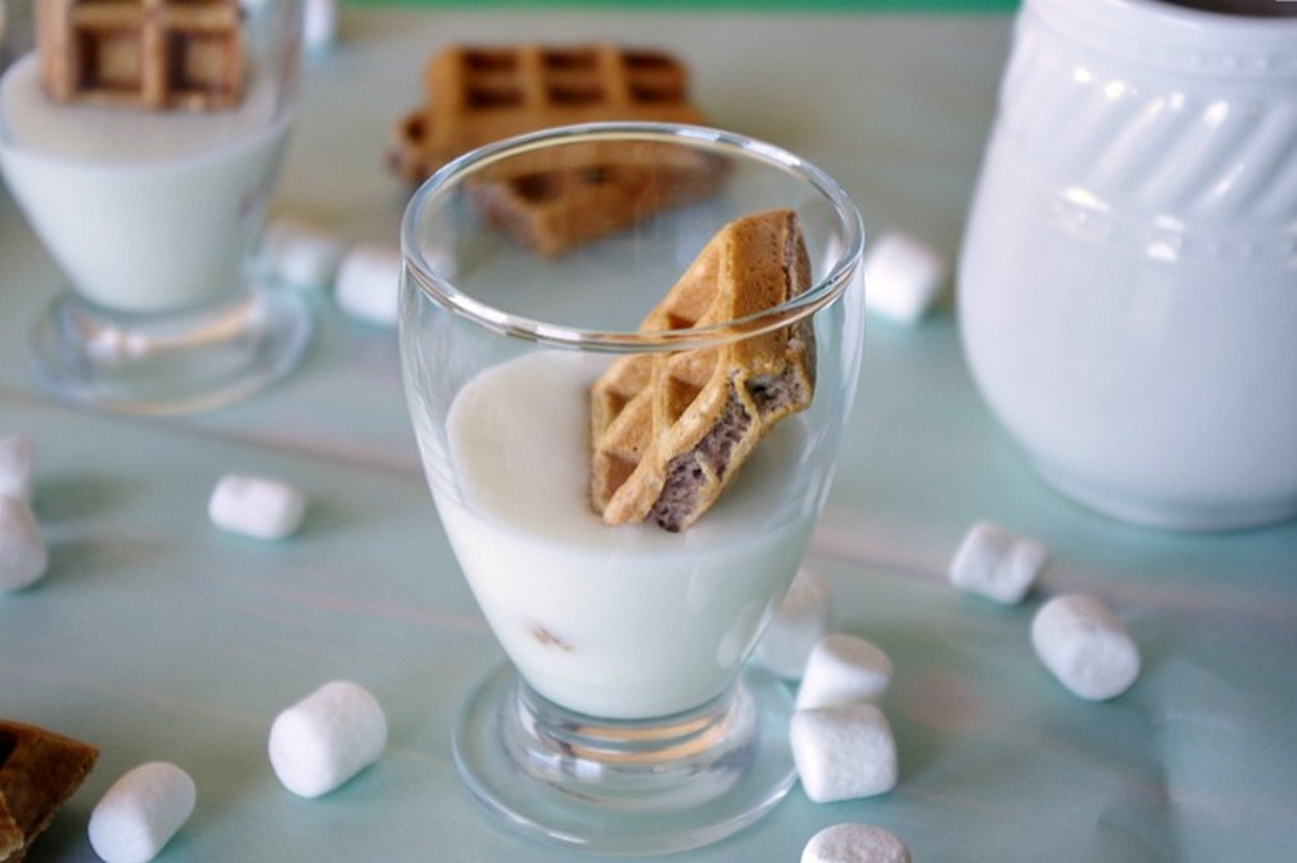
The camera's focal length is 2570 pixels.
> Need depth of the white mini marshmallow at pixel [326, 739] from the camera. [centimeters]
It's 33.1 cm away.
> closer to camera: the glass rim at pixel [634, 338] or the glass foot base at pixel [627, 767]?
The closer one is the glass rim.
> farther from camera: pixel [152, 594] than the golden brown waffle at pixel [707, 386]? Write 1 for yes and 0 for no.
1
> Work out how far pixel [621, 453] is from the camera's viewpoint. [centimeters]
I'd estimate 31.4 cm.
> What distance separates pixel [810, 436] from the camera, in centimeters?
I'd say 31.8 cm.
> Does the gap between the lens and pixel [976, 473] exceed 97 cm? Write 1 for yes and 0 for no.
0
